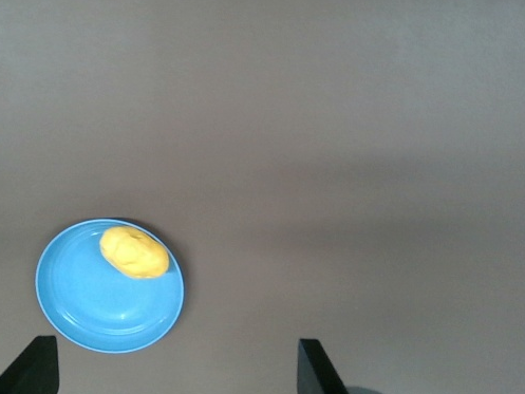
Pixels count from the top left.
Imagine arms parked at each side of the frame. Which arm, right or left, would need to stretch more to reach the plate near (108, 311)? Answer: Right
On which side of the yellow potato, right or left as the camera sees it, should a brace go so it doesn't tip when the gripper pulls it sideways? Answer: Right
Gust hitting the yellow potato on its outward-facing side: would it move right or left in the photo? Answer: Right
